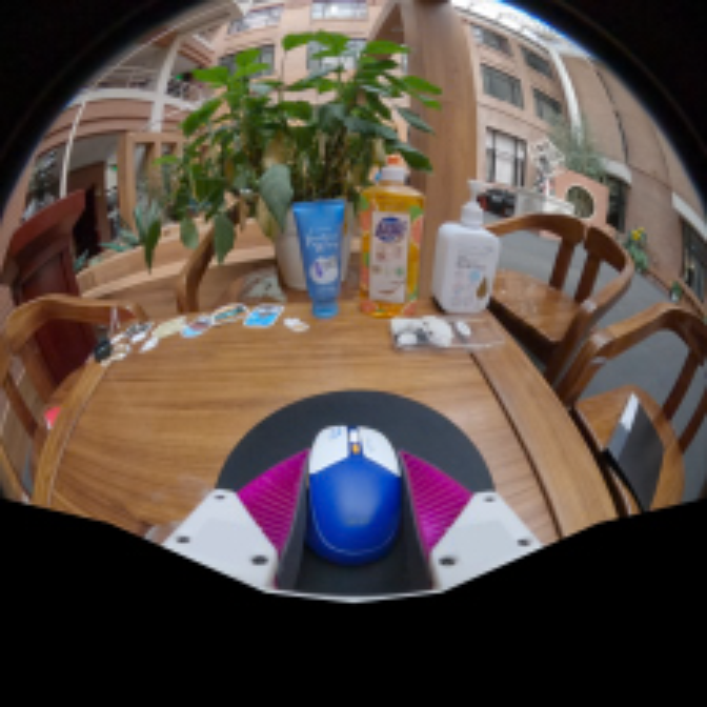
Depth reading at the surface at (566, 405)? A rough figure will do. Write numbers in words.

Forty-six centimetres

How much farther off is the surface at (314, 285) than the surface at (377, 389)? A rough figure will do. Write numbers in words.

Eight centimetres

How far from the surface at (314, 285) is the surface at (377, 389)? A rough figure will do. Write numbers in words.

Seventeen centimetres

